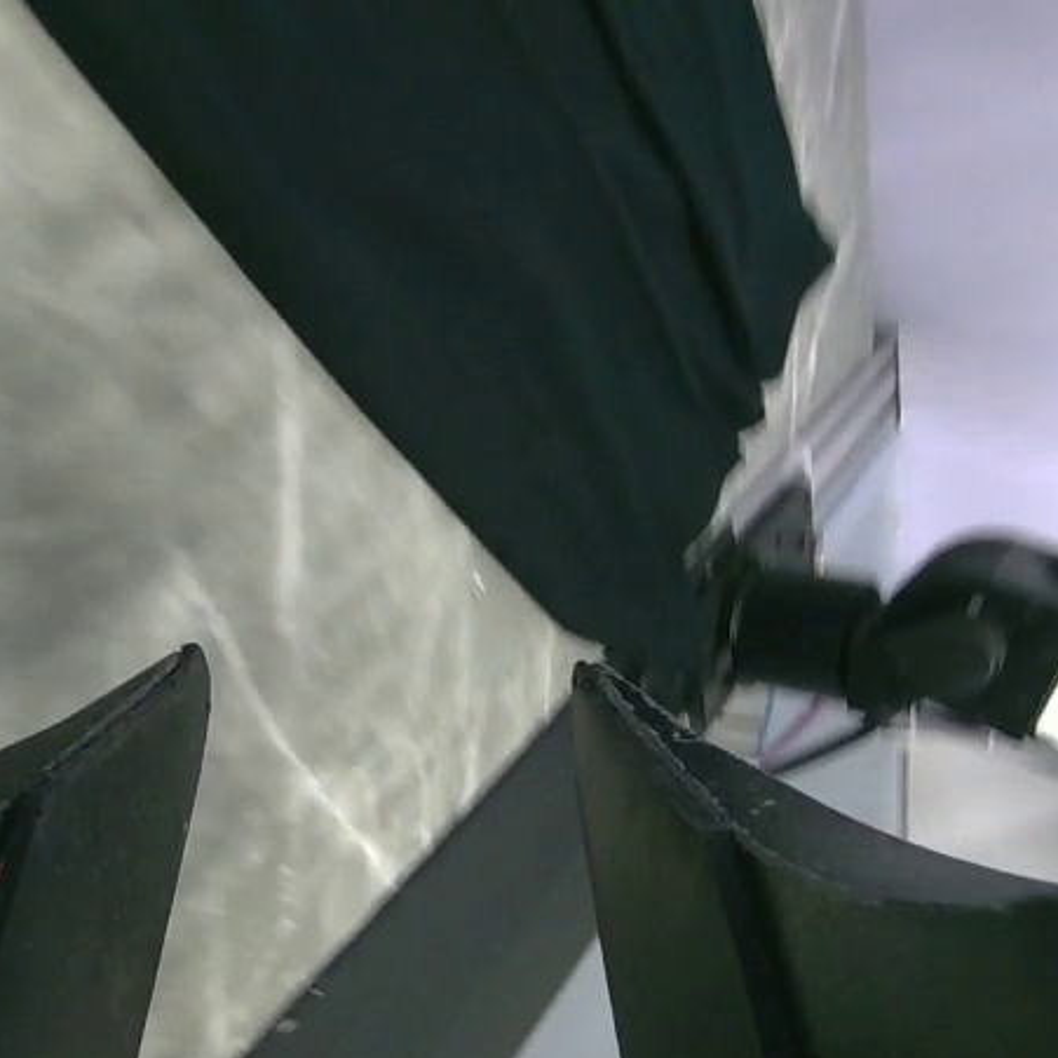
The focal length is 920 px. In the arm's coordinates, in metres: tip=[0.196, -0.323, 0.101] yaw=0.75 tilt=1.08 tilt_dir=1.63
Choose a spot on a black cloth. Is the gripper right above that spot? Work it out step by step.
Black cloth: pixel (524, 216)
Going straight down, the gripper lands at: (98, 612)
Gap right in the image ≈ 0.149 m
Gap up in the image ≈ 0.111 m
Image right, in the arm's axes = (cos(yaw), sin(yaw)) = (cos(0.75), sin(0.75)) = (0.732, 0.682)
Image up, in the arm's axes = (-sin(yaw), cos(yaw)) = (-0.682, 0.732)
Move = gap right × image right + gap up × image up = 0.149 × (0.732, 0.682) + 0.111 × (-0.682, 0.732) = (0.033, 0.183) m
Goal = tip + move = (0.196, -0.323) + (0.033, 0.183) = (0.229, -0.140) m
Distance to move = √(0.033² + 0.183²) = 0.186 m
Lined up (within 0.02 m)? 0.186 ≥ 0.02, so no
